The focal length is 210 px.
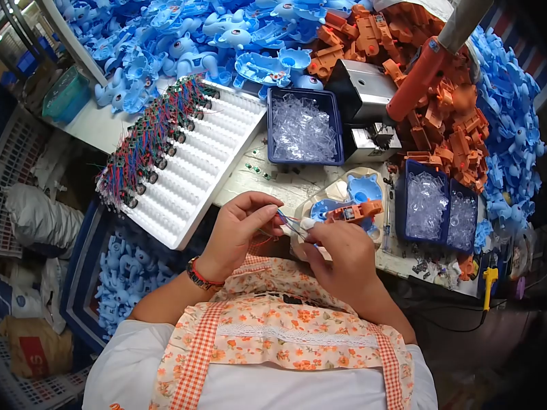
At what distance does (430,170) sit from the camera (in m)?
0.371

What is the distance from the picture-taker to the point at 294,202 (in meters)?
0.401

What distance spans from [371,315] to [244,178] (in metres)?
0.334

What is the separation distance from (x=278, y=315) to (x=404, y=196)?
0.323 meters

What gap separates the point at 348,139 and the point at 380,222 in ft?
0.547

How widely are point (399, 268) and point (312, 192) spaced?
25.7 centimetres

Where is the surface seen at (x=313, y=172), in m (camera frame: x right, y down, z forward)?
(0.082, -0.067, 0.425)

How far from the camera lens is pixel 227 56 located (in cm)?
44.5

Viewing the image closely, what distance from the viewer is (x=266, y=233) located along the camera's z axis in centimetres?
28.2

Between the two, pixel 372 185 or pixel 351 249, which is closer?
pixel 351 249

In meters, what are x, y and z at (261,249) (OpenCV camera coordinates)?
(-0.027, 0.101, 0.468)

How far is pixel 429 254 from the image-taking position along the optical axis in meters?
0.394

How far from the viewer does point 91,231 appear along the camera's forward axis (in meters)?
0.647

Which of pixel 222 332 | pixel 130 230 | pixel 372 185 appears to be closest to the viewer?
pixel 222 332

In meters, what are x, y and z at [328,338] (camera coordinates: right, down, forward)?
(0.066, 0.152, 0.199)

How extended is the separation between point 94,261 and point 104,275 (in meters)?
0.119

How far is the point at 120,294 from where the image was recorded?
0.650 meters

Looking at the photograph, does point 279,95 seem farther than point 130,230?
No

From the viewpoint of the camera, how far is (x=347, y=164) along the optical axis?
1.422 feet

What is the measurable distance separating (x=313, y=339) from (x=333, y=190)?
0.246 meters

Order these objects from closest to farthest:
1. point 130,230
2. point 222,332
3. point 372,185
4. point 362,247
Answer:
point 222,332 < point 362,247 < point 372,185 < point 130,230

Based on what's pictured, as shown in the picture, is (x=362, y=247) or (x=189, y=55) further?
(x=189, y=55)

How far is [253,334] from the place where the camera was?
0.191 m
